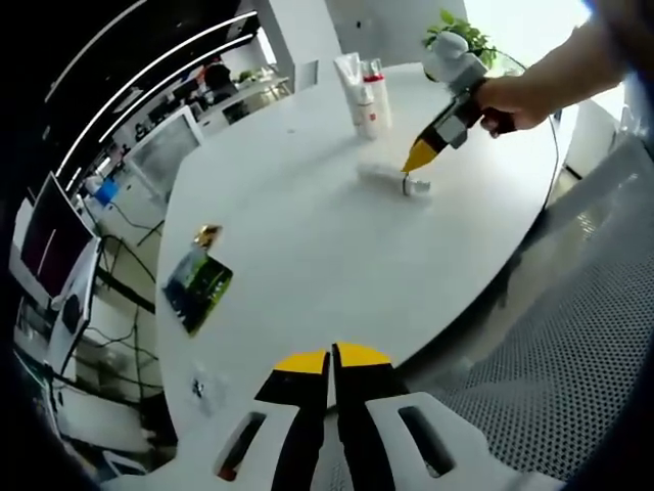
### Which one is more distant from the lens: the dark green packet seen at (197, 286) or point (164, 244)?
point (164, 244)

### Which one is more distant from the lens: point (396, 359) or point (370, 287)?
point (370, 287)

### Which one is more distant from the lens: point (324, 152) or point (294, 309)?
point (324, 152)

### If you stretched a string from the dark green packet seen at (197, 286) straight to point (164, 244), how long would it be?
22.9 cm

